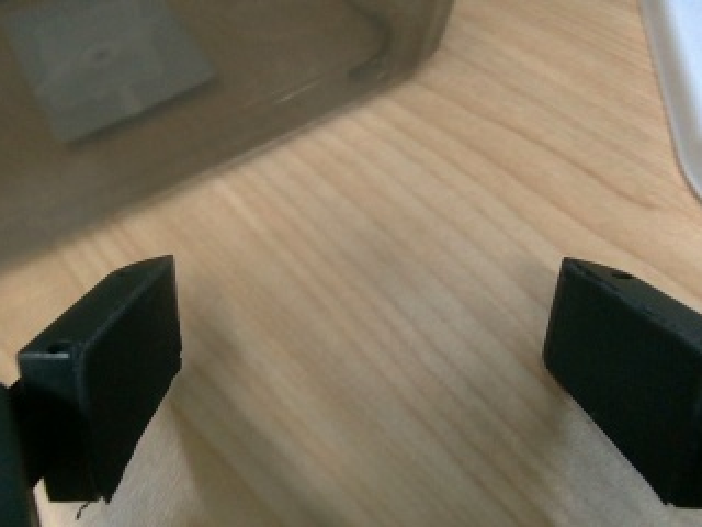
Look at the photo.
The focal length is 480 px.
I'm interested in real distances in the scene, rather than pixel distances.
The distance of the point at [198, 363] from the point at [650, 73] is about 15.7 cm.
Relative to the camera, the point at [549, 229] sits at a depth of 12.3 cm.
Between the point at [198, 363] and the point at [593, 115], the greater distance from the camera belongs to the point at [593, 115].
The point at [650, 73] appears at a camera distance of 15.3 cm.
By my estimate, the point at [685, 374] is 6.6 cm from the camera.
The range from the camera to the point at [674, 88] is 14.4 cm.
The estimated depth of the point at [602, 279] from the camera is 8.1 cm.
